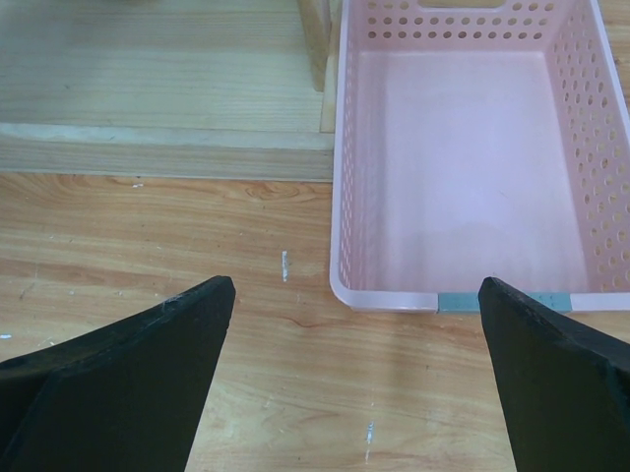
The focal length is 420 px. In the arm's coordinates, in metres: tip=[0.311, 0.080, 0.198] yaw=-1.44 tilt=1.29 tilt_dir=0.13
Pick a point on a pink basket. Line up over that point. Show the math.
Pink basket: pixel (490, 186)
Going straight down, the gripper lands at: (365, 361)
Gap right in the picture ≈ 0.108 m
Gap up in the picture ≈ 0.149 m
Picture right, in the arm's axes = (cos(yaw), sin(yaw)) = (cos(-1.44), sin(-1.44)) = (0.130, -0.991)
Picture up, in the arm's axes = (-sin(yaw), cos(yaw)) = (0.991, 0.130)
Move = gap right × picture right + gap up × picture up = 0.108 × (0.130, -0.991) + 0.149 × (0.991, 0.130) = (0.162, -0.088) m
Target = tip + move = (0.311, 0.080) + (0.162, -0.088) = (0.473, -0.008) m
Length of the move = √(0.162² + (-0.088)²) = 0.184 m
Lined up to begin with (within 0.02 m)? 0.184 ≥ 0.02, so no
